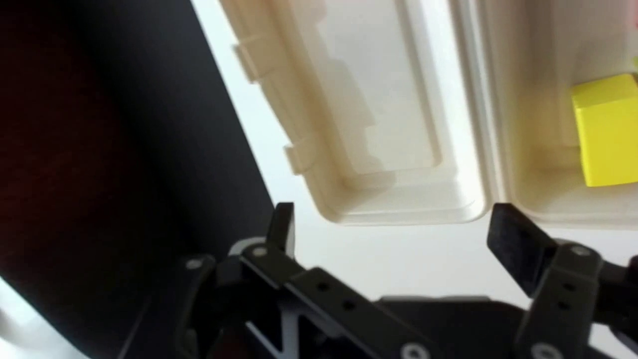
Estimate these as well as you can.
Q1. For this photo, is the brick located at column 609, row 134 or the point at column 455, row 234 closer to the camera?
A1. The brick located at column 609, row 134.

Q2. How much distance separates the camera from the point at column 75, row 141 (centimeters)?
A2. 71.1 centimetres.

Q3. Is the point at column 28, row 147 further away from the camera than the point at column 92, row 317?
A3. No.

